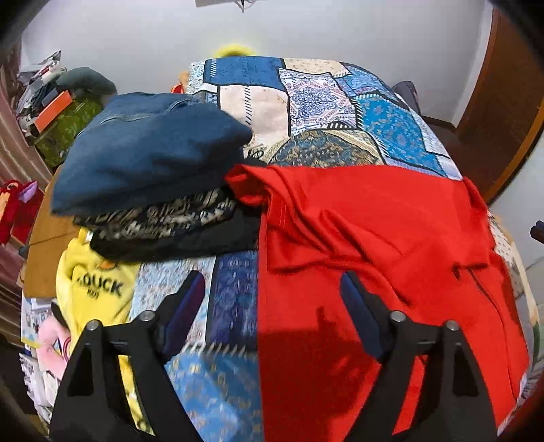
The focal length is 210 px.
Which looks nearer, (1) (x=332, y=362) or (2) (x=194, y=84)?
(1) (x=332, y=362)

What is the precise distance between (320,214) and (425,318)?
170mm

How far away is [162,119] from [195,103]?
0.245 ft

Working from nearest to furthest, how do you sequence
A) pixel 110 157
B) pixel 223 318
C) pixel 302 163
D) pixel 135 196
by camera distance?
pixel 110 157, pixel 135 196, pixel 223 318, pixel 302 163

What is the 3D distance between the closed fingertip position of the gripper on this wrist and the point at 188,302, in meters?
0.060

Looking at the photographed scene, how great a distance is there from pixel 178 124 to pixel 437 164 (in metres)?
0.581

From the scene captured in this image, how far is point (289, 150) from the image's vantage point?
34.5 cm

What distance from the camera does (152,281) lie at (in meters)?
0.253

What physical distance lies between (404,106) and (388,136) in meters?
0.194

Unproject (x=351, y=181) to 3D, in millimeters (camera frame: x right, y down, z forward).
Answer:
(107, -52, 268)

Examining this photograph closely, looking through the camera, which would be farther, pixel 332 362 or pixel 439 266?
pixel 439 266

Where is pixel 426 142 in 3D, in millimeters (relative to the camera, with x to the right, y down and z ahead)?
(428, -214, 438)

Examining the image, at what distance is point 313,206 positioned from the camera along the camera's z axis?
230 mm

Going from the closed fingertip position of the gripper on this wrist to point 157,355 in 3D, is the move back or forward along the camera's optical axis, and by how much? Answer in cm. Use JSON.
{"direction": "back", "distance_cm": 7.7}

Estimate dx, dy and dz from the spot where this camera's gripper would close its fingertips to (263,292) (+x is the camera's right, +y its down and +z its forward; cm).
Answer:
(-1.0, 4.4, 8.1)

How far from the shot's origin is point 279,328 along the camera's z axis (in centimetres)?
19.0

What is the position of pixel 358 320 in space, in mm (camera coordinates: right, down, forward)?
(40, 47, 83)

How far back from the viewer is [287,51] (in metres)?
0.955

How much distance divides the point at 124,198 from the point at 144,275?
140mm

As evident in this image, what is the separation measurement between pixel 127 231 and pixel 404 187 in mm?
363

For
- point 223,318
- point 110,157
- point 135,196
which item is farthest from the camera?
point 223,318

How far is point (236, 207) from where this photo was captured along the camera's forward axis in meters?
0.265

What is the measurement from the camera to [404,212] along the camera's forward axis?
224 mm

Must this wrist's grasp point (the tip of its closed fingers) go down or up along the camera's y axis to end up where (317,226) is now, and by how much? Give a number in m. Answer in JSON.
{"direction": "up", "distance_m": 0.027}

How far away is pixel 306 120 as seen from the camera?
45.0cm

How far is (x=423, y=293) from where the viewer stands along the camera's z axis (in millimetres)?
178

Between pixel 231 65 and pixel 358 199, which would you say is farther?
pixel 231 65
